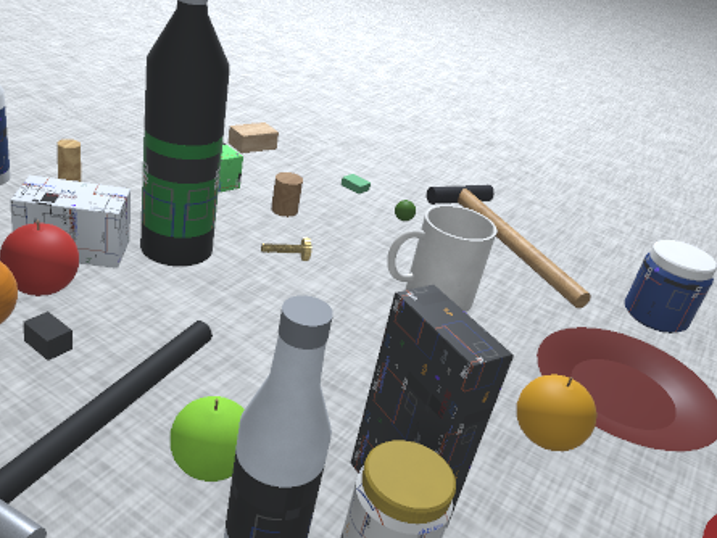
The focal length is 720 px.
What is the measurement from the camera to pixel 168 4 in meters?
1.890

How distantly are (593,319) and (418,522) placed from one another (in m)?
0.524

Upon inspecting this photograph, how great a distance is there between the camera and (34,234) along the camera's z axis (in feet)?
2.339

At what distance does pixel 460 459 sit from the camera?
1.769 ft

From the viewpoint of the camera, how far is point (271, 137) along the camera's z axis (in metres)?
1.174

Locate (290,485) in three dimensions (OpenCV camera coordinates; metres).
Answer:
(-0.043, 0.137, 0.450)

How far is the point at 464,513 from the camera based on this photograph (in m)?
0.611

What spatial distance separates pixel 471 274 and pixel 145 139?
39.9cm

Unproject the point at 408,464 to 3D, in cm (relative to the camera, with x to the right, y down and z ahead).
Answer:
(3.5, 13.6, 50.1)

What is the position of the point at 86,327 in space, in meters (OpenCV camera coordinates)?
(-0.277, 0.060, 0.717)

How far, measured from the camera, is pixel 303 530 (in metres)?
0.488

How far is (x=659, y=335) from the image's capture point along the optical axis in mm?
917

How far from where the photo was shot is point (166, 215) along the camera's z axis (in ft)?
2.644

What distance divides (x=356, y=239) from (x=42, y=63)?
2.562 feet

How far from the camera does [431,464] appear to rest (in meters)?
0.505
